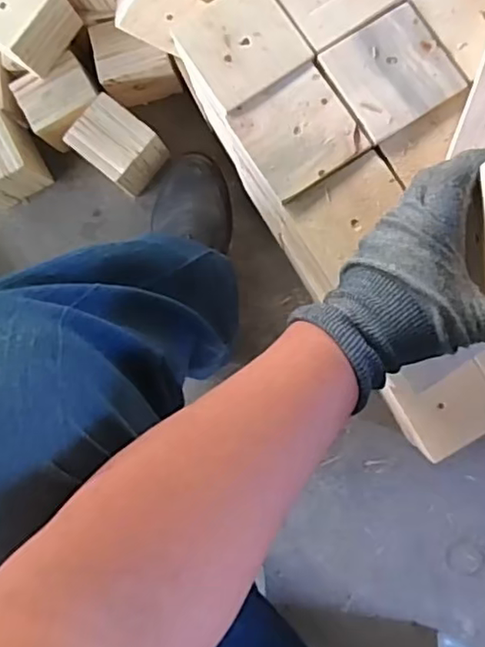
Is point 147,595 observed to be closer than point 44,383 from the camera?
Yes

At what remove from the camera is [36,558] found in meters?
0.268

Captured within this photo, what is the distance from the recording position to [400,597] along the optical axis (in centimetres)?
76.6

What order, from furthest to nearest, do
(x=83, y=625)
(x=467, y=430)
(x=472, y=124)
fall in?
(x=467, y=430), (x=472, y=124), (x=83, y=625)

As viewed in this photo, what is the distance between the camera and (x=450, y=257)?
1.249 ft

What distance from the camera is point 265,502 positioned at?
0.317 meters

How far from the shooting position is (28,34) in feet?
2.198

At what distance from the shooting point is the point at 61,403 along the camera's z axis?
1.030 ft

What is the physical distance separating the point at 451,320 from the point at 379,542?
0.473 m

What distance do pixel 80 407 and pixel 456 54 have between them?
40.3cm

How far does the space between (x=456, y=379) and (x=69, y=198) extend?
1.841 ft

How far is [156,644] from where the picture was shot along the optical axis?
0.852ft

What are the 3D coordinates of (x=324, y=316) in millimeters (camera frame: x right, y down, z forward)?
(51, -6, 377)

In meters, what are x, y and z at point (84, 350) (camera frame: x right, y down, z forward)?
(-0.087, 0.014, 0.344)

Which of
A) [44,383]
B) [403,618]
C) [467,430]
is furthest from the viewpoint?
[403,618]

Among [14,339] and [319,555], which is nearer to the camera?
[14,339]

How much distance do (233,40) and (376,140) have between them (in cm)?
14.9

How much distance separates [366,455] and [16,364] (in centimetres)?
54.8

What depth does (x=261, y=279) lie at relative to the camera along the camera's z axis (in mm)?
789

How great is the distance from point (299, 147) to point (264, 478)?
0.279 m

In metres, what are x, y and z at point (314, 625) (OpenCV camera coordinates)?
(0.088, 0.359, 0.784)

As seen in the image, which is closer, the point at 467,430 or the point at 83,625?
the point at 83,625

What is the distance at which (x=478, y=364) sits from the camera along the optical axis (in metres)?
0.616
